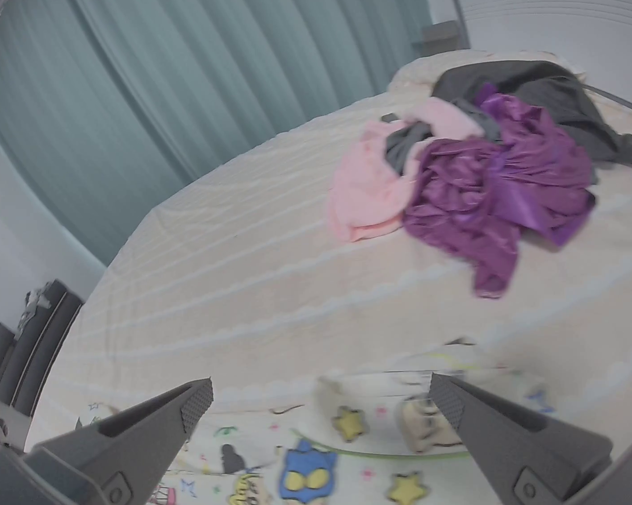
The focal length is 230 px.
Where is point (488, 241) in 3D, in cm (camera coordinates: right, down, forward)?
(16.5, -1.3, 19.1)

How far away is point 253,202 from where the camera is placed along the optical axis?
533 millimetres

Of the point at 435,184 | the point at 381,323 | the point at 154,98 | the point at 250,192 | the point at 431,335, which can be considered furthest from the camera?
the point at 154,98

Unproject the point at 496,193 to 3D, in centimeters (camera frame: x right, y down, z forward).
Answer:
(17.6, -6.0, 18.9)

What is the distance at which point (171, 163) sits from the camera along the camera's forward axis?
1338 mm

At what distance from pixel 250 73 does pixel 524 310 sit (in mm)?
1474

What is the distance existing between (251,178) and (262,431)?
2.191ft

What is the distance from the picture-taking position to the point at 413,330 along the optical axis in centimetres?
18.3

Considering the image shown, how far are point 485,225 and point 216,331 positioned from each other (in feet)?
1.101

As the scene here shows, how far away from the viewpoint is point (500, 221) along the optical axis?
0.626 ft

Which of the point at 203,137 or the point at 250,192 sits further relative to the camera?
the point at 203,137

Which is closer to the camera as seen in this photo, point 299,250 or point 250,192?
point 299,250

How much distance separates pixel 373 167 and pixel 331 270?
5.61 inches

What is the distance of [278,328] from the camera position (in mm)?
244

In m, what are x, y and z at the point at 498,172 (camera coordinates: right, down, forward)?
(0.185, -0.083, 0.192)

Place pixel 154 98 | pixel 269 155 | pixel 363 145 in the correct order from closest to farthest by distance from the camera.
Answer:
pixel 363 145
pixel 269 155
pixel 154 98

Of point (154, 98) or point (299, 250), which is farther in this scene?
point (154, 98)

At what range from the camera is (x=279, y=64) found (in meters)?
1.049

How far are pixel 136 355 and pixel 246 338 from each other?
0.251 m

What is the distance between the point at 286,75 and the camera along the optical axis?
42.82 inches

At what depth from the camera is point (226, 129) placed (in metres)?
1.251

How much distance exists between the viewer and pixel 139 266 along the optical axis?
61.7cm

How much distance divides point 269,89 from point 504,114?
1235mm
